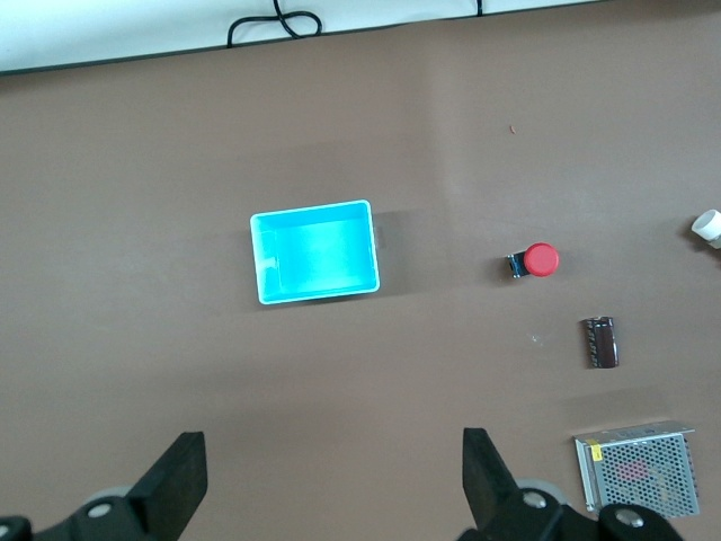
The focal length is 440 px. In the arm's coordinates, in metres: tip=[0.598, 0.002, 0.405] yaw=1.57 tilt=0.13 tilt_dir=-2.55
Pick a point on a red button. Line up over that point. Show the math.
Red button: at (542, 258)
Going straight down, the gripper lands at: (380, 328)
Error right in the image ≈ 0.186 m
Error up in the image ≈ 0.083 m
Image right, in the arm's axes = (cos(yaw), sin(yaw)) = (cos(1.57), sin(1.57)) = (0.001, 1.000)
Image up, in the arm's axes = (-sin(yaw), cos(yaw)) = (-1.000, 0.001)
Move = error right × image right + error up × image up = 0.186 × (0.001, 1.000) + 0.083 × (-1.000, 0.001) = (-0.083, 0.186) m
Goal = tip + move = (0.598, 0.002) + (-0.083, 0.186) = (0.515, 0.188) m
Distance to move = √((-0.083)² + 0.186²) = 0.204 m
Lined up already (within 0.02 m)? 0.204 ≥ 0.02, so no
